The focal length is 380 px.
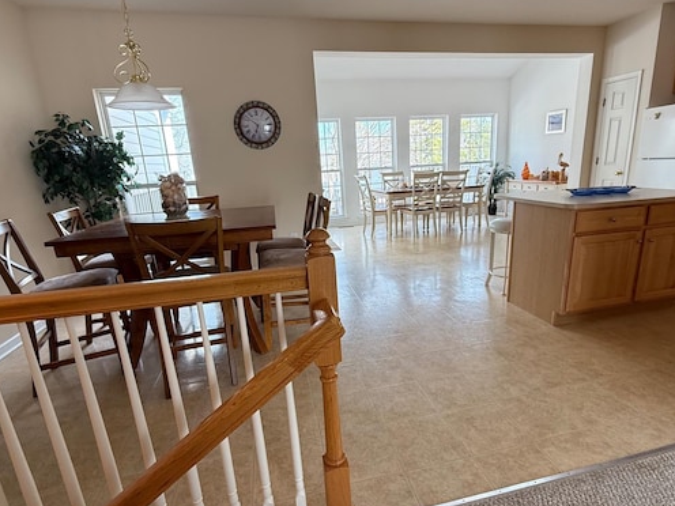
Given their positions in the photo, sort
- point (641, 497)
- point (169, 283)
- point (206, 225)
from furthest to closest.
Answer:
point (206, 225), point (641, 497), point (169, 283)

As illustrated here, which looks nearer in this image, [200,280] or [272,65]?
[200,280]

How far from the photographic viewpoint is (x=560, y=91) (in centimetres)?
609

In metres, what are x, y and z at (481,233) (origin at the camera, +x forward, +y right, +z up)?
(5.71, 2.20, 0.29)

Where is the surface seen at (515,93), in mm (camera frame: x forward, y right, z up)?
(7106, 3357, 2997)

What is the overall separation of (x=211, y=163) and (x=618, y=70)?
4843 millimetres

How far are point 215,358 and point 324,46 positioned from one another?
3338 millimetres

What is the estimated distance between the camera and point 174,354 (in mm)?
2470

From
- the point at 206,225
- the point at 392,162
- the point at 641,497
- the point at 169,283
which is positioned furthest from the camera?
the point at 392,162

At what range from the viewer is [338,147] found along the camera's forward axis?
6.91m

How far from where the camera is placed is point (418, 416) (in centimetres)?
179

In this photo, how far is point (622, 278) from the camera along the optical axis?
8.35 ft

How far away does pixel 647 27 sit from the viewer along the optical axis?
4.07 m

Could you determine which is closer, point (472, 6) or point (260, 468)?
point (260, 468)

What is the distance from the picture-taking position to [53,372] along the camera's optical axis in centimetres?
243

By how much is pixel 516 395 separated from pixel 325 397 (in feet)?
4.36

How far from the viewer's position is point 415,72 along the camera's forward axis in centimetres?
660

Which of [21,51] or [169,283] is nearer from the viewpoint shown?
[169,283]

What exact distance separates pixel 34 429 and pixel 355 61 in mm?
5892

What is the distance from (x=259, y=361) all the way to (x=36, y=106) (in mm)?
3163

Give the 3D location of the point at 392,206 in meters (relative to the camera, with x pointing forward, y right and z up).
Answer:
(5.80, 0.85, 0.71)

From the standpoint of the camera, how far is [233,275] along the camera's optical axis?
3.22 ft

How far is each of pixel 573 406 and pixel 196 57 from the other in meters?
4.24
